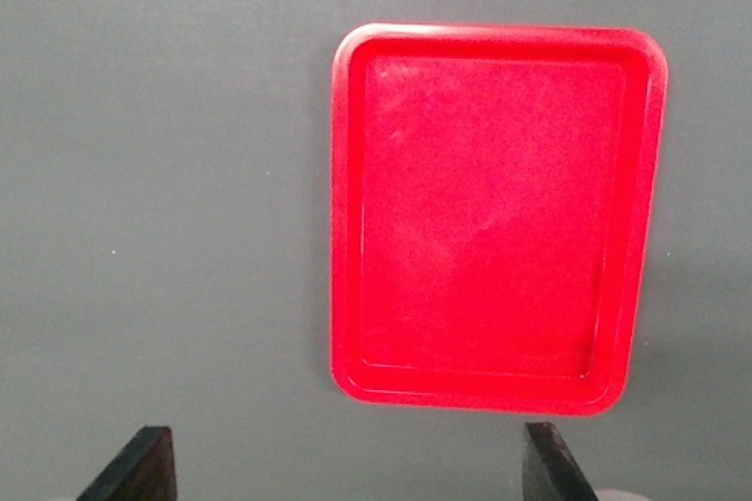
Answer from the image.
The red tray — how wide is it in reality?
26.3 cm

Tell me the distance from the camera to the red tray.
51.3 cm

